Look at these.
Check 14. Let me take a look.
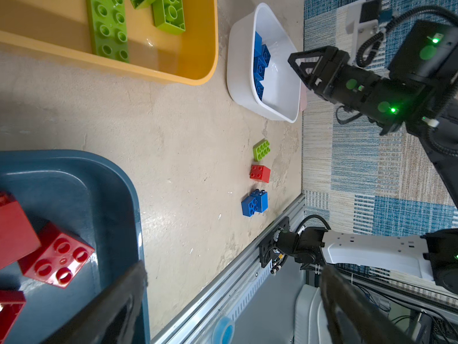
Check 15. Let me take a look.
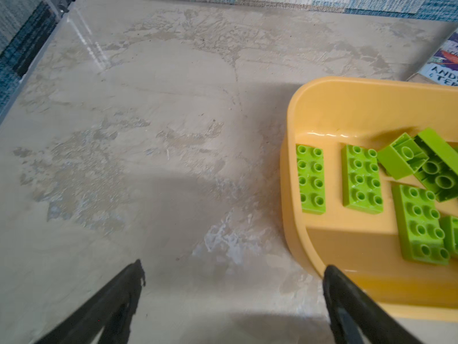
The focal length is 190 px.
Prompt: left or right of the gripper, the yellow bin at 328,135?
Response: Right

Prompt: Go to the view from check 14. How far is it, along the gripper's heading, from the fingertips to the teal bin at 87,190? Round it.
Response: 10 cm

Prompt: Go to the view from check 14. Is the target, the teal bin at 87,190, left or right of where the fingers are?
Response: Left

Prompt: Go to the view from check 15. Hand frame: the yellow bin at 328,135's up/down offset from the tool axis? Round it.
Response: 2 cm up

